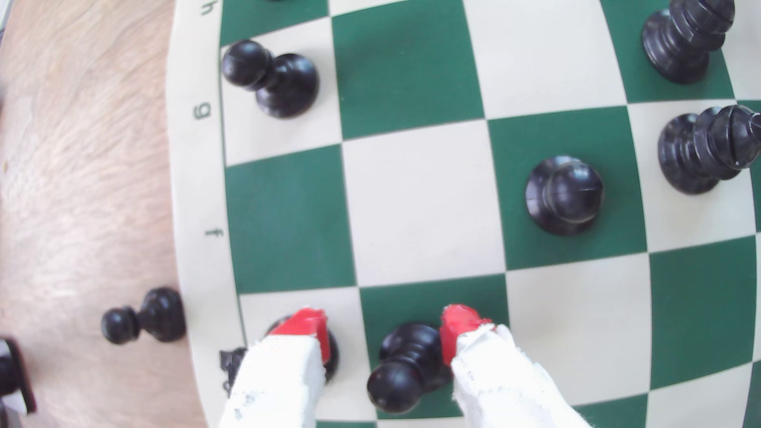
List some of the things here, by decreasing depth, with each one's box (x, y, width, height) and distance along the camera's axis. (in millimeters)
- black chess pawn: [101, 287, 85, 58]; 132 mm
- green white chessboard: [167, 0, 594, 428]; 123 mm
- black chess pawn: [222, 40, 97, 78]; 121 mm
- black chess pawn: [367, 323, 84, 91]; 102 mm
- black chess pawn: [658, 105, 103, 90]; 92 mm
- black chess pawn: [641, 0, 94, 84]; 91 mm
- black chess pawn: [525, 155, 79, 80]; 87 mm

